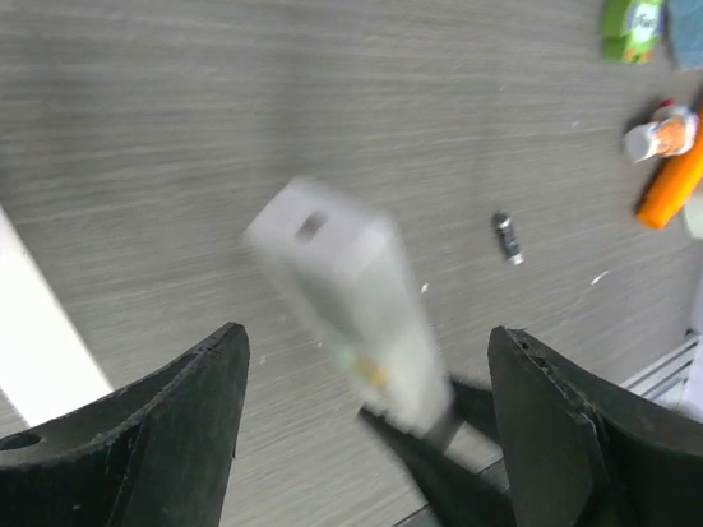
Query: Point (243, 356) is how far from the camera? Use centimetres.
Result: 14.2
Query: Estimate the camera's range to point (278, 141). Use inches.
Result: 10.0
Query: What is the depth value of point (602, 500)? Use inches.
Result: 3.0
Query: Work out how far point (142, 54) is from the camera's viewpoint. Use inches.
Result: 8.2
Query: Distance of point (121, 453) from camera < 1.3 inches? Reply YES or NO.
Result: NO.
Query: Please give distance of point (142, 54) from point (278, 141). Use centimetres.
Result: 6.7
